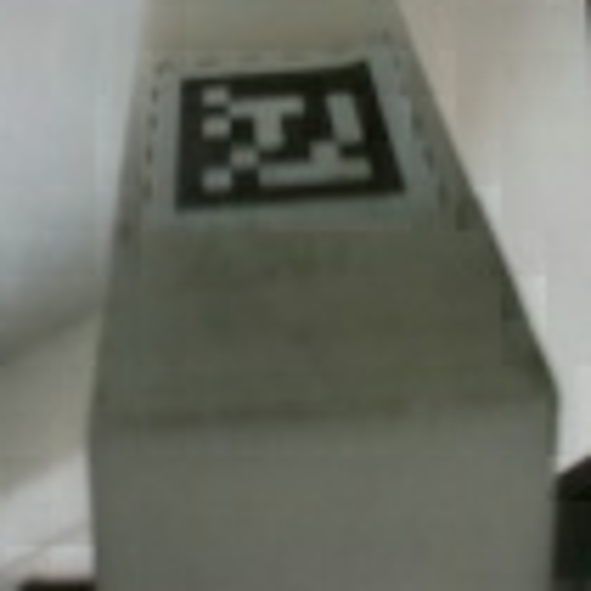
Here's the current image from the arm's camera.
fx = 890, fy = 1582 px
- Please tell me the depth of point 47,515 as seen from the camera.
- I'd estimate 14.0 cm.
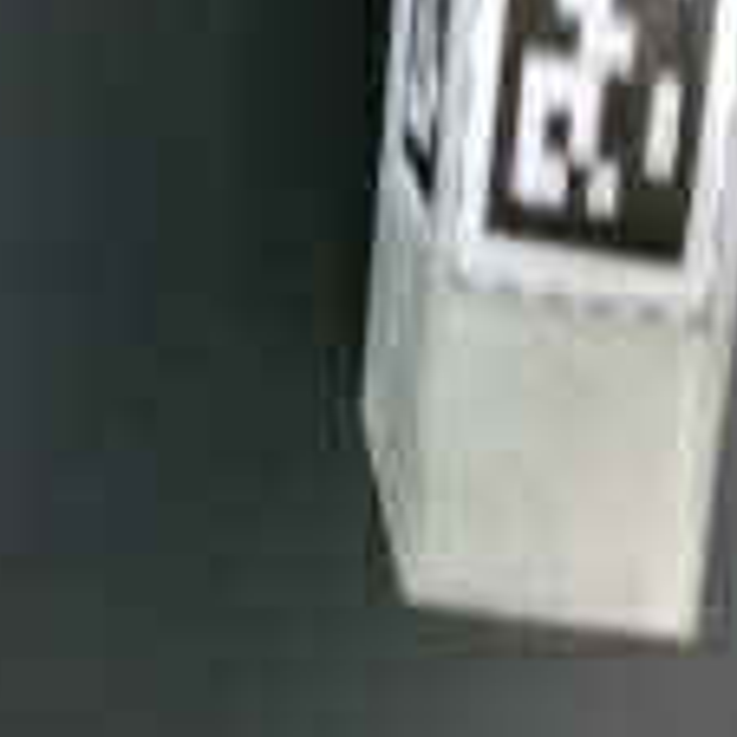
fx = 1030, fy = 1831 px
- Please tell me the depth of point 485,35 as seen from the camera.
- I'd estimate 9.7 cm.
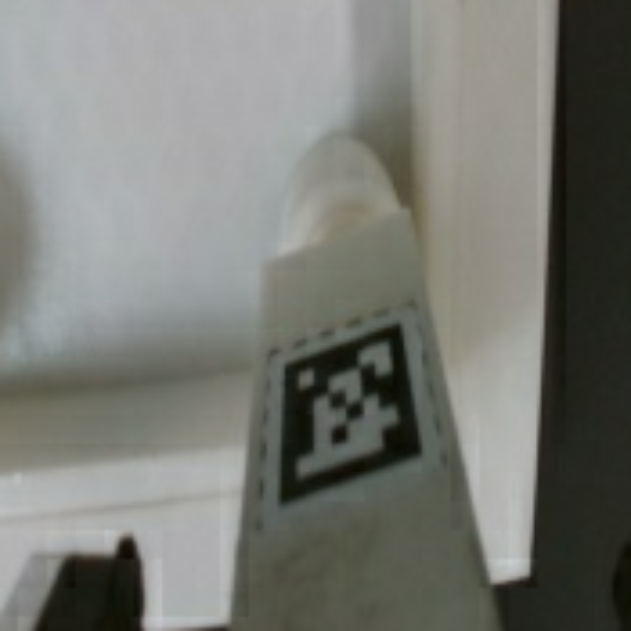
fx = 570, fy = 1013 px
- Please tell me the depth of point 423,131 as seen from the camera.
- I'd estimate 13.1 cm.
